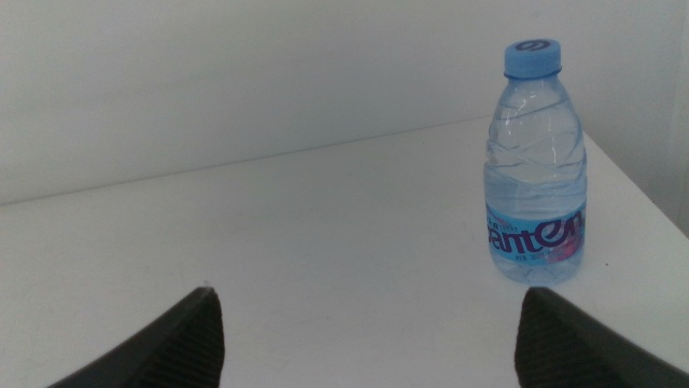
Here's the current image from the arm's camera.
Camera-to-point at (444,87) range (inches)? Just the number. 23.2
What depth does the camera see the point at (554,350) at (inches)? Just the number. 3.9
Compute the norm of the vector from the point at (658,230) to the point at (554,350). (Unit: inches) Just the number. 13.5
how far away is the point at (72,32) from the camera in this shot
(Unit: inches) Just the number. 22.3
